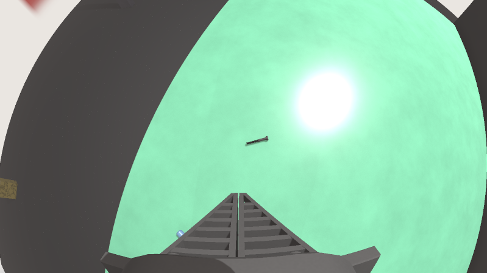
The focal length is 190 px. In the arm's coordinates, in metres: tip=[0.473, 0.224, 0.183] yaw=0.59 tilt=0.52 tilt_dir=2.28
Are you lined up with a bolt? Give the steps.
Bolt: at (258, 140)
Spot straight below the gripper: (247, 191)
Offset right in the image ≈ 0.015 m
Offset up in the image ≈ 0.057 m
Image right, in the arm's axes = (cos(yaw), sin(yaw)) = (cos(0.59), sin(0.59)) = (0.831, 0.556)
Image up, in the arm's axes = (-sin(yaw), cos(yaw)) = (-0.556, 0.831)
Move = offset right · image right + offset up · image up = 0.015 · (0.831, 0.556) + 0.057 · (-0.556, 0.831) = (-0.019, 0.056) m
Target = tip + move = (0.473, 0.224) + (-0.019, 0.056) = (0.454, 0.280) m
Length of the move = √((-0.019)² + 0.056²) = 0.059 m
Lined up (within 0.02 m)? 0.059 ≥ 0.02, so no
